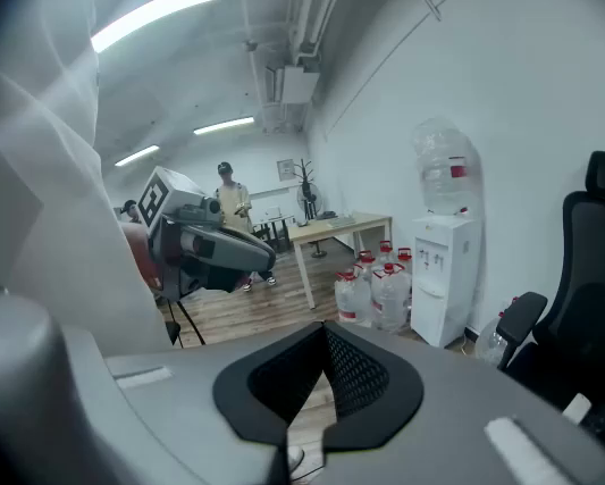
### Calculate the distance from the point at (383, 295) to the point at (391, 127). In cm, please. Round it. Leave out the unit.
143

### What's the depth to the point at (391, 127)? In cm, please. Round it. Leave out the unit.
121

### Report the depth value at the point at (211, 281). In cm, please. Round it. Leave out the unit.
20

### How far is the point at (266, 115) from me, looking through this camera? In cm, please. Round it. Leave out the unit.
348

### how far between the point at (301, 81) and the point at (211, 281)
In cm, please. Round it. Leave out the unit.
316

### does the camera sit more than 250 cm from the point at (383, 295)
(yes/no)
no

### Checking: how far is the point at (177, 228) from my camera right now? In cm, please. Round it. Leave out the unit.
17

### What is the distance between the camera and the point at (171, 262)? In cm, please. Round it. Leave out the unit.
17

